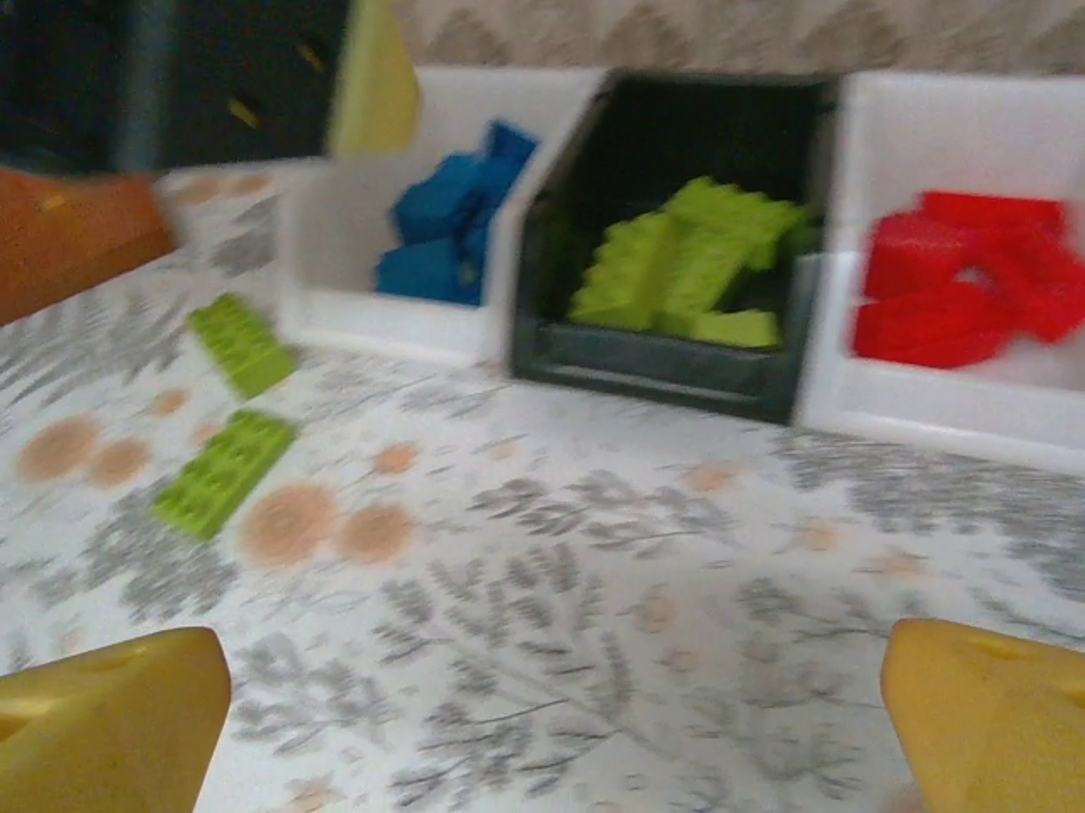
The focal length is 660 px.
Query: Which side, left or right, should the arm veer to deliberately nudge the small green lego at (x=216, y=481)?
Result: left
Query: Would a photo of the small green lego at (x=216, y=481) taken from the same distance as one of the black container at (x=656, y=131) show it larger?
Result: no
Query: Along a one-metre shelf, which could you line up more of, end to end: the small green lego at (x=216, y=481) or the black container at (x=656, y=131)?
Result: the small green lego
